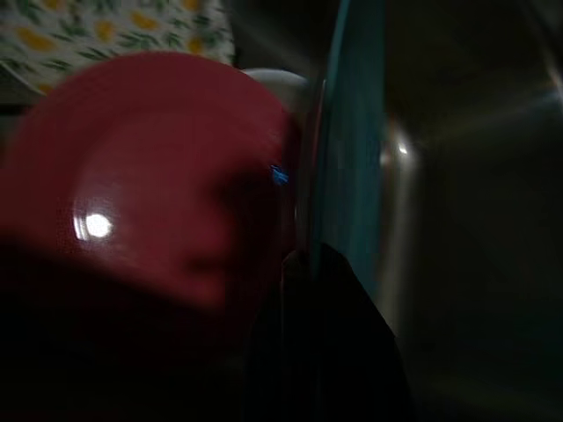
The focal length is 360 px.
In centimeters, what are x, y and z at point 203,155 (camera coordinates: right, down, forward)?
(-5.4, -3.4, 24.3)

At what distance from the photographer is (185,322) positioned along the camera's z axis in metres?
0.216

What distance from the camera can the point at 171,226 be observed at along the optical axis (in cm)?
22.2

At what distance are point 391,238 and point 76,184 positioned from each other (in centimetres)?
33.6

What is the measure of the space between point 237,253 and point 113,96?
126mm

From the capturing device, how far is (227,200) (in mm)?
245

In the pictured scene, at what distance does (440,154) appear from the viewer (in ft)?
1.383

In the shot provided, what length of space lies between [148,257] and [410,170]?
0.341 m

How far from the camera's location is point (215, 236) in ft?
0.773

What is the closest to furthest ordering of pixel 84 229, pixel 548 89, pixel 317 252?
pixel 317 252 < pixel 84 229 < pixel 548 89

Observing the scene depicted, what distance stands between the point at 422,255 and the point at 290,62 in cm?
26.1

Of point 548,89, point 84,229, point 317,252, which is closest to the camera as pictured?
point 317,252

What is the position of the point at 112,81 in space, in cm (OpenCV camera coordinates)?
(-10.4, -7.5, 21.5)

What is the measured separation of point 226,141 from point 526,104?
1.010 ft

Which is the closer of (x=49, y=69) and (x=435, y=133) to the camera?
(x=49, y=69)

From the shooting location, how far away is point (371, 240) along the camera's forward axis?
223mm

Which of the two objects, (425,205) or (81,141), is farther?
(425,205)

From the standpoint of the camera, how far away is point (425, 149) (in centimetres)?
43.4

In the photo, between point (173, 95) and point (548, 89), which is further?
point (548, 89)

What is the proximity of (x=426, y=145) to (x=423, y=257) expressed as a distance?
0.447ft

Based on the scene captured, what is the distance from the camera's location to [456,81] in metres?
0.378

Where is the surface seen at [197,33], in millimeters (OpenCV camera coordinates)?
(-75, -150, 309)

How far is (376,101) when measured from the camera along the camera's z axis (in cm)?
21.5
